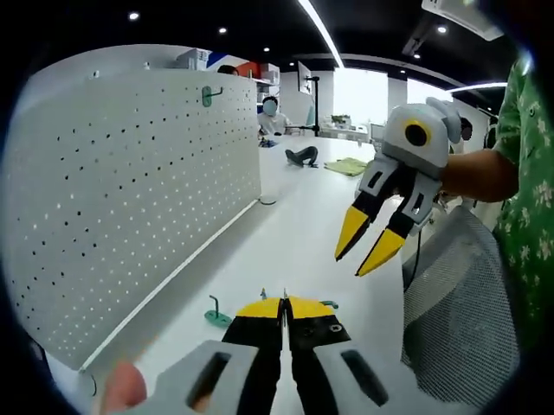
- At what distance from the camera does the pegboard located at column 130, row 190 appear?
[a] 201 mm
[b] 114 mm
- [a]
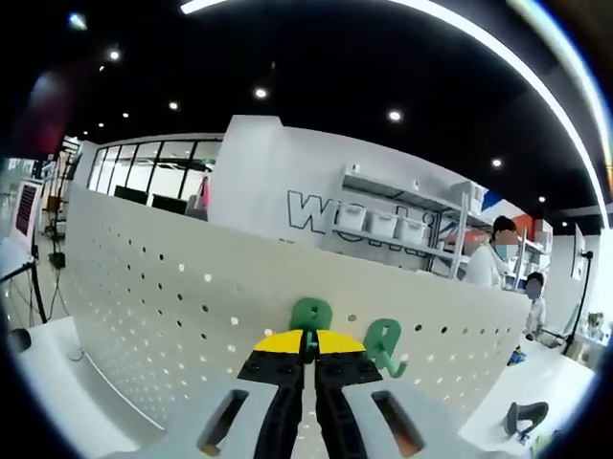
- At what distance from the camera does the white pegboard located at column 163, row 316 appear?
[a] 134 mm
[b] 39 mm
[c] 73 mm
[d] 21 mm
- [a]
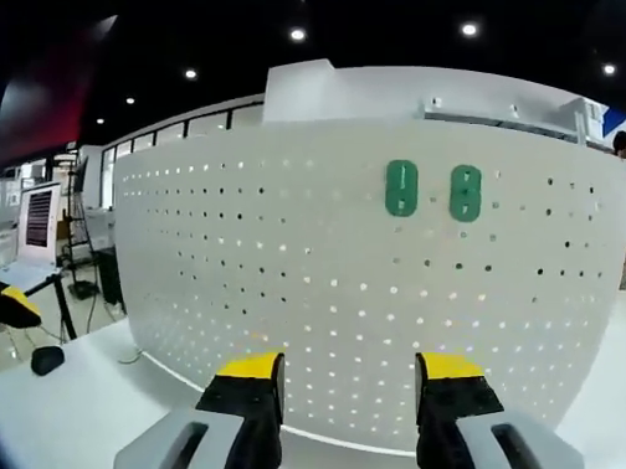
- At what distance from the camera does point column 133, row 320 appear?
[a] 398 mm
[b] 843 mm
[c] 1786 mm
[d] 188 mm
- [a]
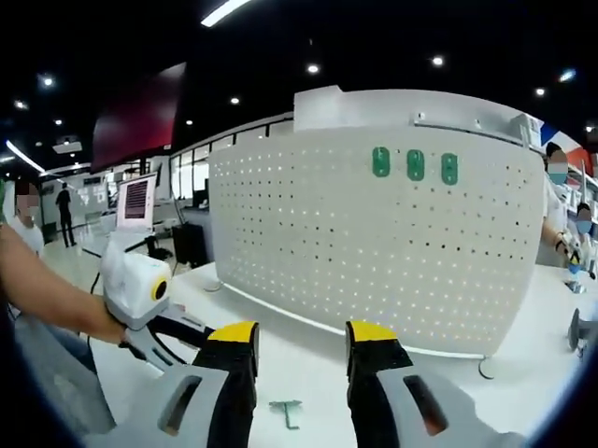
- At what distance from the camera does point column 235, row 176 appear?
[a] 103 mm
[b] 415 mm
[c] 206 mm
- [b]
